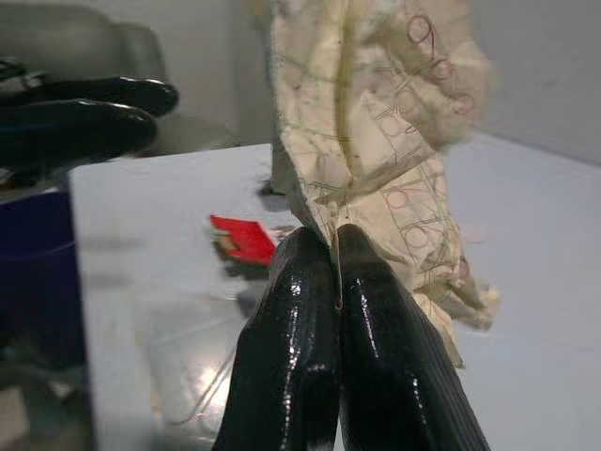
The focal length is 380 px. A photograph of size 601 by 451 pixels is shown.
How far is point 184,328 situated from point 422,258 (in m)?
0.215

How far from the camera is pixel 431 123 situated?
126 mm

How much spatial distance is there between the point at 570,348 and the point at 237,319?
9.78 inches

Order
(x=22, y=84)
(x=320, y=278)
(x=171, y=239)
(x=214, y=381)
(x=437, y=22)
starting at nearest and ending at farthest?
1. (x=320, y=278)
2. (x=437, y=22)
3. (x=22, y=84)
4. (x=214, y=381)
5. (x=171, y=239)

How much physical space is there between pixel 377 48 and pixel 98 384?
0.829 ft

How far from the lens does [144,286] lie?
0.329 m

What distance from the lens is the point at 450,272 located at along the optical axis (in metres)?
0.132

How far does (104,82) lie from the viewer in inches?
8.43

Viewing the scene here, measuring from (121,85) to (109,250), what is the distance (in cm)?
21.3

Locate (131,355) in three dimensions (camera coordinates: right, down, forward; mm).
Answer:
(-117, 92, 262)

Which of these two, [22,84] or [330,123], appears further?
[22,84]

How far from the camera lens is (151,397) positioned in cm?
23.3

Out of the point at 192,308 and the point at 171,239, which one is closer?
the point at 192,308

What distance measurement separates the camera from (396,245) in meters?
0.123

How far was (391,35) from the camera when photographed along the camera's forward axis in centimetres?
10.7

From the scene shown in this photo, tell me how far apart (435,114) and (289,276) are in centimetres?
8.4

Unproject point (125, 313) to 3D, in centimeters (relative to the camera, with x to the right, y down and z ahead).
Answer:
(-13.8, 7.1, 29.8)

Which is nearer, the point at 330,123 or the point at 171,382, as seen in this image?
the point at 330,123

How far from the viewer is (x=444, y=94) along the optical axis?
11.8cm

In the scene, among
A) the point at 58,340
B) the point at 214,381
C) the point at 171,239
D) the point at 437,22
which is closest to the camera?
the point at 437,22

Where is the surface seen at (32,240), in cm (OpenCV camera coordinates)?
(-61.8, 3.9, 87.0)

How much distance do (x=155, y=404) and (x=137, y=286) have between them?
0.410 ft

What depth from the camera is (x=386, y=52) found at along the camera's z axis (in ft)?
0.364
